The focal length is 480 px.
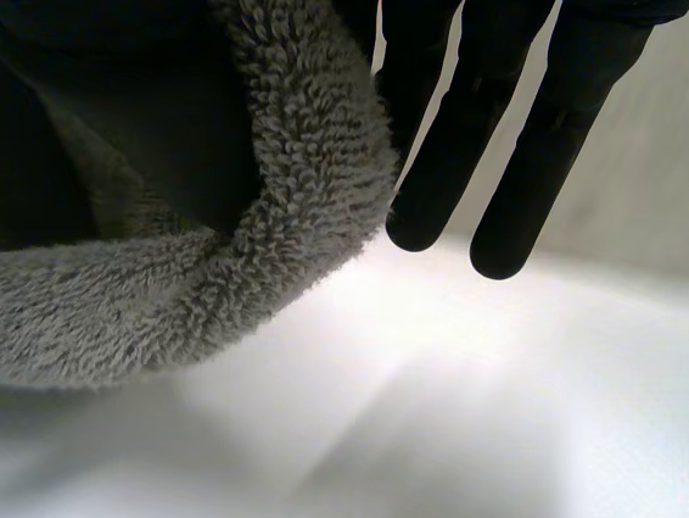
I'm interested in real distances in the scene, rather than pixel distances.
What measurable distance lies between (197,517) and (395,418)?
0.373 ft

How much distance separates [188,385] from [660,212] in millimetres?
534

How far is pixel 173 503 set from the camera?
0.189 m

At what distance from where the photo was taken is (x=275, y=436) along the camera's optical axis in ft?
0.770

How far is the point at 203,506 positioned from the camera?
7.47 inches

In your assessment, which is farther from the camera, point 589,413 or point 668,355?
point 668,355

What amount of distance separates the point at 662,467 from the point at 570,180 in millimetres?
393

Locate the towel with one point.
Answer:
(235, 244)

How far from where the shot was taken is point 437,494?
0.211 meters

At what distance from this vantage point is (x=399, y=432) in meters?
0.249

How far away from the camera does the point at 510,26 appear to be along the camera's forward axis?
11.2 centimetres

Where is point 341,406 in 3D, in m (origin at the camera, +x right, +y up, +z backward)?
(-0.002, -0.081, -0.264)

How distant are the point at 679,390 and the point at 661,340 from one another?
0.104m

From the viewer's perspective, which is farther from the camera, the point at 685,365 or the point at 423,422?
the point at 685,365

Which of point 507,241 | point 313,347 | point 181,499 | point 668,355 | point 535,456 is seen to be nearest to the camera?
point 507,241

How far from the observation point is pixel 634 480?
0.233 m

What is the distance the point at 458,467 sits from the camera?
0.751 ft

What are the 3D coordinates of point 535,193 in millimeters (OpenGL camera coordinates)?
(48, 16, -119)
